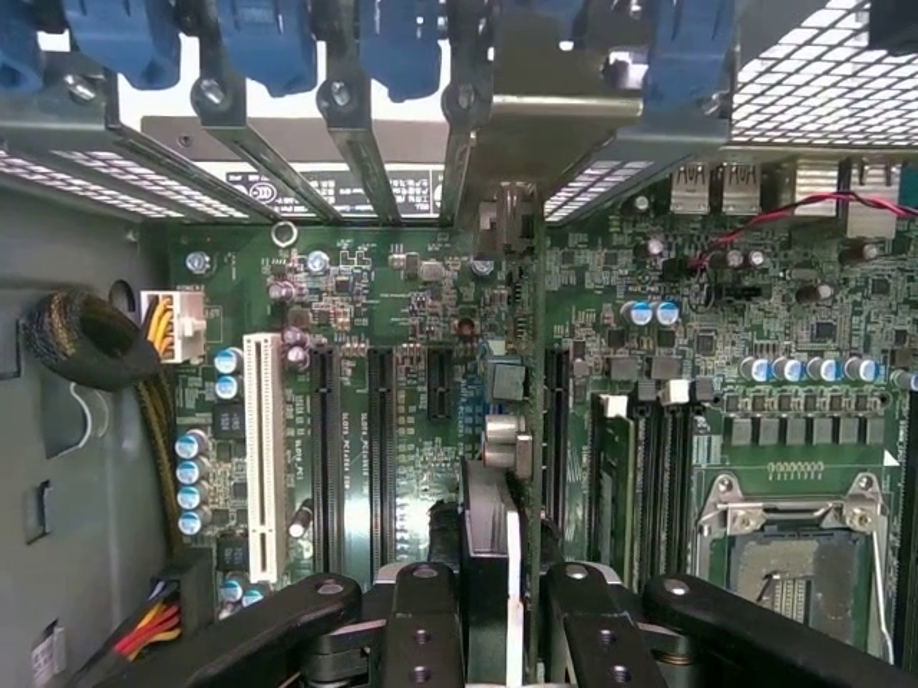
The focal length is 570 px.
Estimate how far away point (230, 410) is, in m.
0.20
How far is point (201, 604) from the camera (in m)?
0.19
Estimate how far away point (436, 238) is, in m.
0.20
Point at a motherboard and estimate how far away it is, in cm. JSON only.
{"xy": [722, 397], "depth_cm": 21.0}
